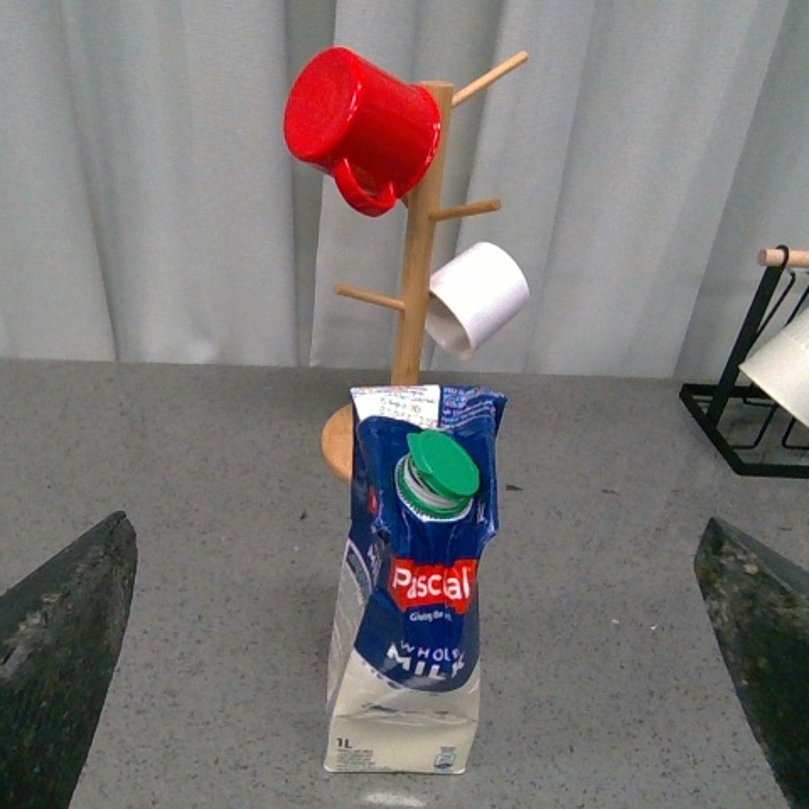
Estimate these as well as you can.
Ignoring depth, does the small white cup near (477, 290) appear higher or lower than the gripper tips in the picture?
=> Higher.
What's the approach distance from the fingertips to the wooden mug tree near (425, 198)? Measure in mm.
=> Around 390 mm.
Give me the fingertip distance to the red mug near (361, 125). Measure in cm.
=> Around 32.9 cm.
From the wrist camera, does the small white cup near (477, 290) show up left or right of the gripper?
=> Right.
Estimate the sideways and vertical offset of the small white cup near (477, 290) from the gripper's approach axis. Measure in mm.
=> Right: 87 mm / down: 105 mm.
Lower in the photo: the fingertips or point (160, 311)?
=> The fingertips.
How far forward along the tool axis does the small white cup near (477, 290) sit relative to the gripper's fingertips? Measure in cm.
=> Around 40.4 cm.
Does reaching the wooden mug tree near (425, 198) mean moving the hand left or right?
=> Right.
